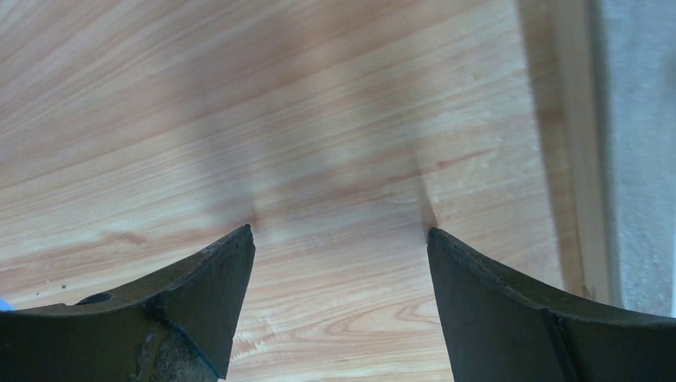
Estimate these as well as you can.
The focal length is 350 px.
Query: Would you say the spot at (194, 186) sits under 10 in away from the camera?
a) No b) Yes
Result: b)
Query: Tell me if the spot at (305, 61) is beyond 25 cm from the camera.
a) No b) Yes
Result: a)
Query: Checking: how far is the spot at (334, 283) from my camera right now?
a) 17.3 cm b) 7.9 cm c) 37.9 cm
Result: a)
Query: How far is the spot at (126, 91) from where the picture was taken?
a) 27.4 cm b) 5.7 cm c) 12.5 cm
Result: c)
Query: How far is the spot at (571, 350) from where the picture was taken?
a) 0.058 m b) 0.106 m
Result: a)
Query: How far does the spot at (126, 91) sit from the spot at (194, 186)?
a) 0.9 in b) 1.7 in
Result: b)
